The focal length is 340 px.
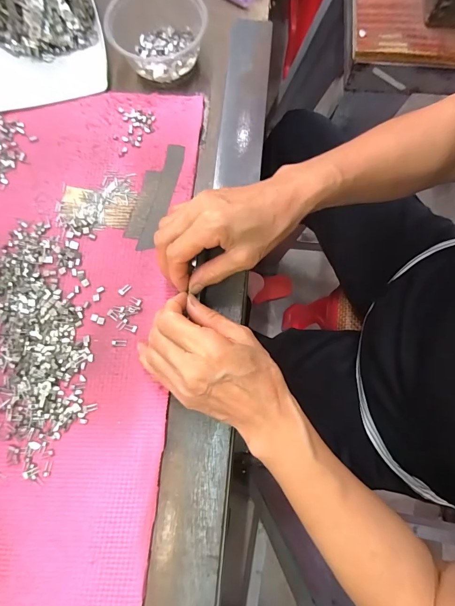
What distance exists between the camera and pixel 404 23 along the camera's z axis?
44.9 centimetres

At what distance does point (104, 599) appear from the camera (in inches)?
10.87

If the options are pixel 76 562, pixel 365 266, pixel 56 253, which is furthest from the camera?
pixel 365 266

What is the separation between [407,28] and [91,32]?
1.344 ft

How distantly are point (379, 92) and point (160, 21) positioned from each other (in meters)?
0.329

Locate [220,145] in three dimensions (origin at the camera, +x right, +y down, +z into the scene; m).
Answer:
(-0.007, -0.172, 0.370)

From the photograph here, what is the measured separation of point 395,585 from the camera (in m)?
0.240

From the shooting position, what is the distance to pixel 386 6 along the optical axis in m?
0.459

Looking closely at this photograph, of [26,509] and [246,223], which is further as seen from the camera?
[26,509]

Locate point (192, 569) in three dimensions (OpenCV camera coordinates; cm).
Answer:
(-2.9, 22.3, 28.7)

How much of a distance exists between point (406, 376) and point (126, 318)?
288 mm

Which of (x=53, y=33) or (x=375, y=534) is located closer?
(x=375, y=534)

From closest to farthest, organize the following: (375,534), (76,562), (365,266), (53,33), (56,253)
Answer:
1. (375,534)
2. (76,562)
3. (56,253)
4. (53,33)
5. (365,266)

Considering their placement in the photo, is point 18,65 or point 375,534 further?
point 18,65

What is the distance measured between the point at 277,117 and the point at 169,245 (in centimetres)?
80.9

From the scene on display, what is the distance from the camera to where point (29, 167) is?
0.373 m

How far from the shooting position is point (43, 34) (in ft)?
1.306

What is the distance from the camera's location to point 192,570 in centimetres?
28.7

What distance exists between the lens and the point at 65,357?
320mm

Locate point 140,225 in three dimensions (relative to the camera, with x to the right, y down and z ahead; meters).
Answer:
(-0.087, -0.079, 0.350)

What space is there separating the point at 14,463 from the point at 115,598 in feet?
0.456

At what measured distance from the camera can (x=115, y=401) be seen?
315 mm

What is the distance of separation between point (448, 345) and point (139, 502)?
0.957 feet
